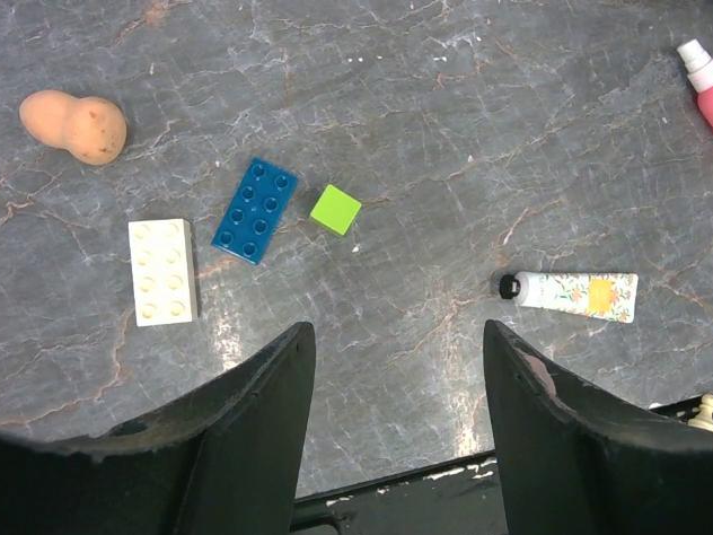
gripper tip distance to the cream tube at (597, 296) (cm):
26
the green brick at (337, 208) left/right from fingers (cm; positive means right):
-4
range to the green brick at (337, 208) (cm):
31
